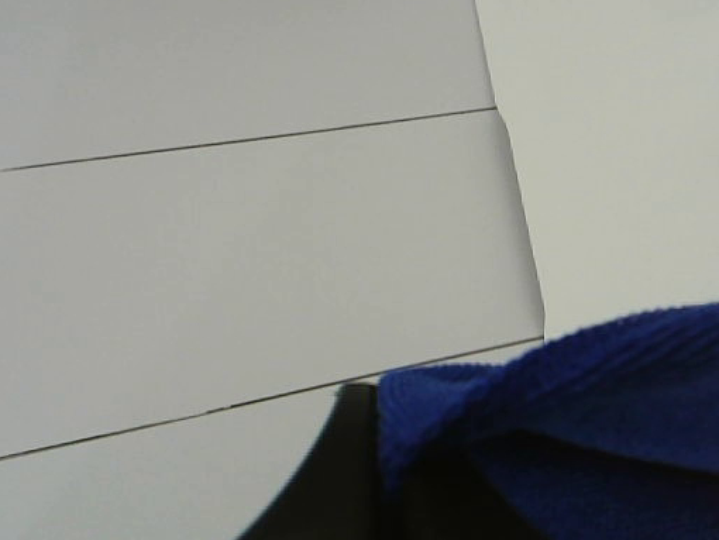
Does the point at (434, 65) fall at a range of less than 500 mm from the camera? No
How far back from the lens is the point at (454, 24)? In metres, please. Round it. It's 1.14 m away.
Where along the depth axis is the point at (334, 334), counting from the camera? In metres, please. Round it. The camera is 1.09 m from the point at (334, 334).
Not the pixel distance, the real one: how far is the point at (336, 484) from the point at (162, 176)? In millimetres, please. Roughly 1025 mm in a straight line.
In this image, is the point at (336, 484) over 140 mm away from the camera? No
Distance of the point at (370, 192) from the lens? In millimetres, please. It's roughly 1109 mm from the lens.
